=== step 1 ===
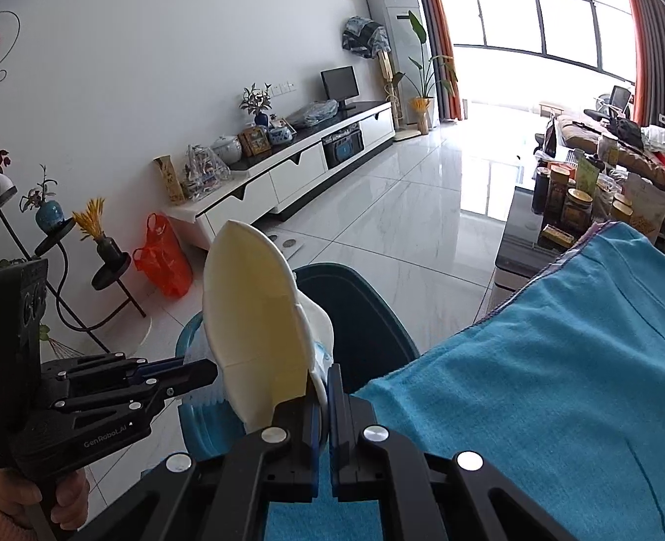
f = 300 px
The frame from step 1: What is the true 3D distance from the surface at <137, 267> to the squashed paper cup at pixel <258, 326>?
Roughly 150.3 cm.
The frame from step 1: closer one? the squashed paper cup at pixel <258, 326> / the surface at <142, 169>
I'd say the squashed paper cup at pixel <258, 326>.
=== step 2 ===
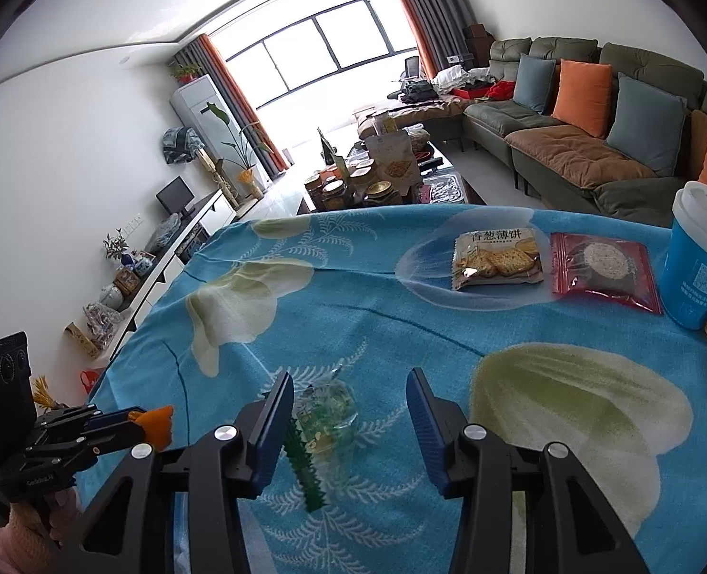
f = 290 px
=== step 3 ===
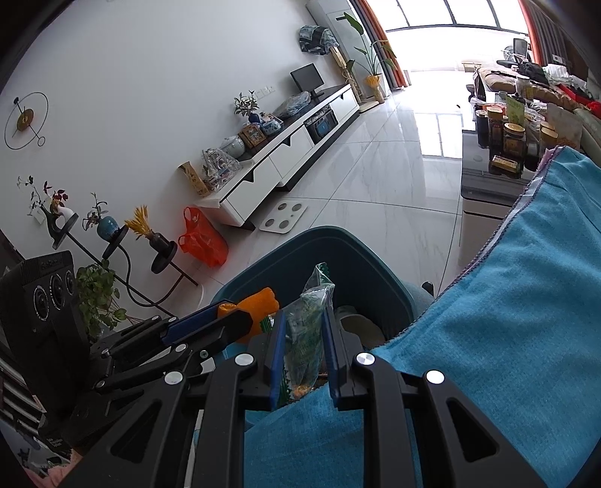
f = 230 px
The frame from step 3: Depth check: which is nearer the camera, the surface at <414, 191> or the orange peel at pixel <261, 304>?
That's the orange peel at pixel <261, 304>.
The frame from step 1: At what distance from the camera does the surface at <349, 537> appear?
9.1 cm or so.
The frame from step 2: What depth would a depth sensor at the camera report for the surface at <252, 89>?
It's roughly 368.1 cm from the lens.
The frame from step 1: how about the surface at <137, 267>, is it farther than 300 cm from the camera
Nope.
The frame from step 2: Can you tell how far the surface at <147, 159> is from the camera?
Looks like 209.0 cm.
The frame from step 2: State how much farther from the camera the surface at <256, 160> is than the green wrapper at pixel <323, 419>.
The surface at <256, 160> is 296.6 cm farther back.
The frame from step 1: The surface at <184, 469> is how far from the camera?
I'd say 5.7 cm.
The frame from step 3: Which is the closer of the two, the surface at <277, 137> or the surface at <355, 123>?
The surface at <277, 137> is nearer the lens.
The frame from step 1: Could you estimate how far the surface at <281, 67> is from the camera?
179.6 cm.
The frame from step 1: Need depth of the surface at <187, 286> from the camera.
That's 146.6 cm.
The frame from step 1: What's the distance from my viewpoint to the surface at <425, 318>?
106.6 cm from the camera.
